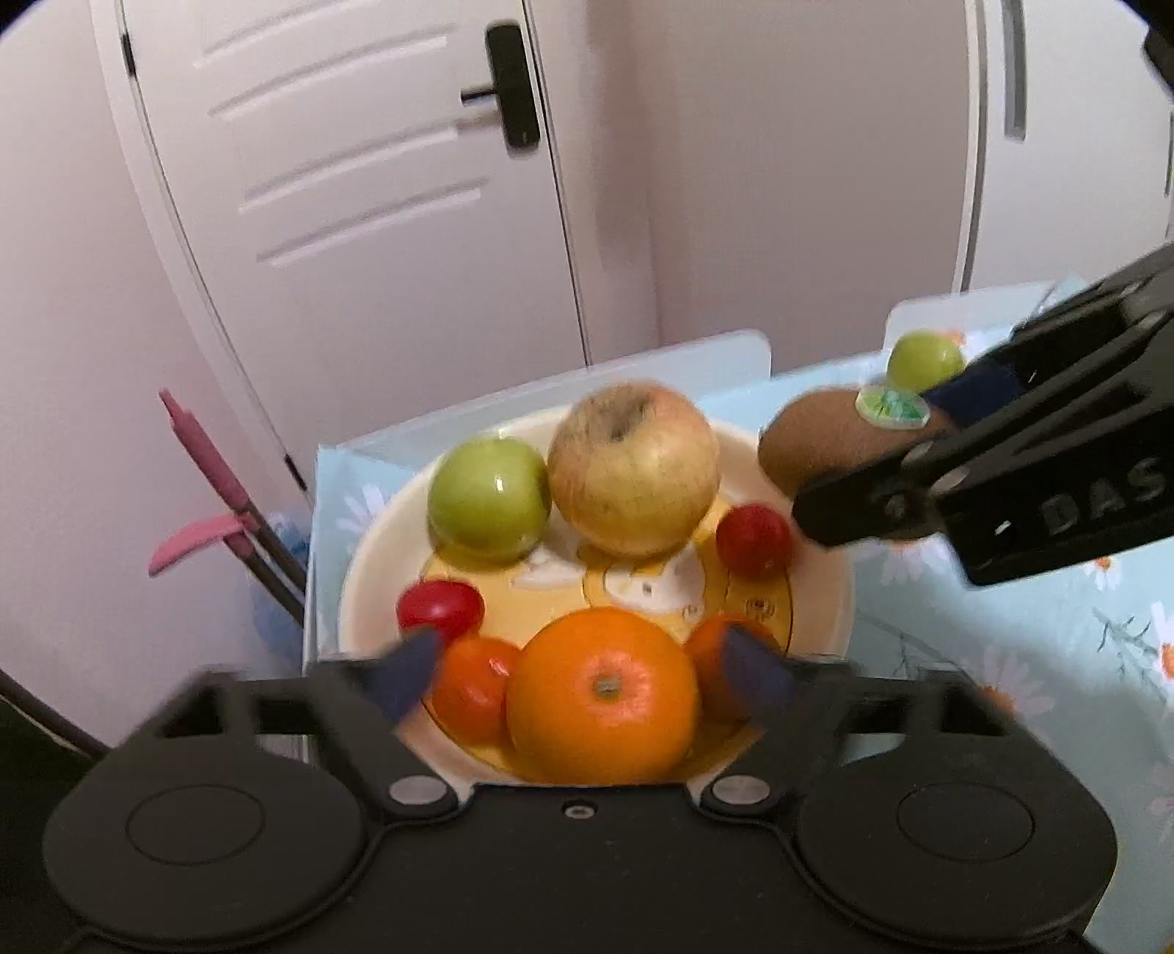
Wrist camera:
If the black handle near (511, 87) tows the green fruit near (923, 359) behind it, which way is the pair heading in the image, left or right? left
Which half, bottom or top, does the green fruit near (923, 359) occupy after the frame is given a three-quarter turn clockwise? top
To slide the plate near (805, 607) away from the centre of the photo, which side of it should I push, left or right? left
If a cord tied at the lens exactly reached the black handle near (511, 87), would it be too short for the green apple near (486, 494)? no
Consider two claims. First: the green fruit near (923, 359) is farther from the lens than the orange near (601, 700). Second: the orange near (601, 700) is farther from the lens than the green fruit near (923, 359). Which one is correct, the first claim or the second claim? the first claim
